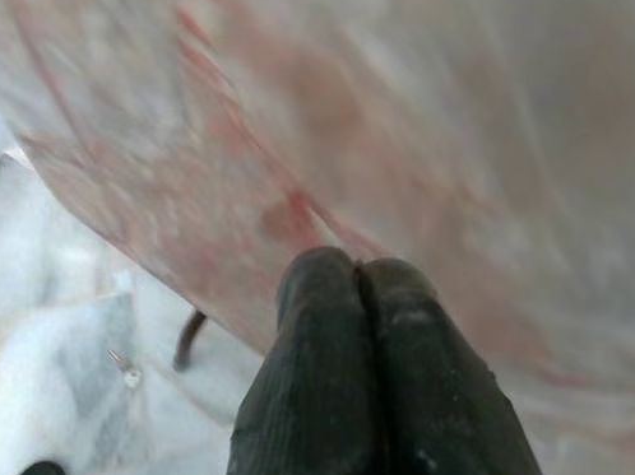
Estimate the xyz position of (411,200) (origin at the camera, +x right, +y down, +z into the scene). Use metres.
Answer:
(0.037, -0.015, 0.204)

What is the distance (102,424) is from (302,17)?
75.0cm

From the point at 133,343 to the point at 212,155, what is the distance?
60.5 centimetres

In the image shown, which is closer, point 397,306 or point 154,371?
point 397,306

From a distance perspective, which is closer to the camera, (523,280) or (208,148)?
(523,280)

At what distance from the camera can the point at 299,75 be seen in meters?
0.192

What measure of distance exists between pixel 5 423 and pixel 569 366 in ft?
2.659

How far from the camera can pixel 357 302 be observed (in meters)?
0.075

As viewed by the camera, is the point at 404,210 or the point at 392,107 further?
the point at 404,210

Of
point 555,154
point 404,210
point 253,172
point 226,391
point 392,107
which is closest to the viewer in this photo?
point 555,154

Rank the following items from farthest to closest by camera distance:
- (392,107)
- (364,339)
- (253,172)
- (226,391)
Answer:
(226,391)
(253,172)
(392,107)
(364,339)

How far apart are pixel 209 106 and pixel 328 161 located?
0.233ft

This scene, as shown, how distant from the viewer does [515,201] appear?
6.60 inches

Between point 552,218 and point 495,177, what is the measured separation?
0.89 inches

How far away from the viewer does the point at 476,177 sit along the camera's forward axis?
0.171m

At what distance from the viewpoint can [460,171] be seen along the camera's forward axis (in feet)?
0.570

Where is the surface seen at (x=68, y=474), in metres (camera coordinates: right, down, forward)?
(-0.352, 0.335, 0.728)

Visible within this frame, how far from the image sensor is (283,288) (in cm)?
8.6

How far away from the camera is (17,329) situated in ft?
2.676

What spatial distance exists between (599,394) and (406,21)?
0.182 metres

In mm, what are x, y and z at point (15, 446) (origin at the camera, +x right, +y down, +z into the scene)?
(-433, 301, 744)

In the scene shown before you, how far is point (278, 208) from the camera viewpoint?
288mm

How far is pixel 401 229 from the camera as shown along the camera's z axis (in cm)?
22.5
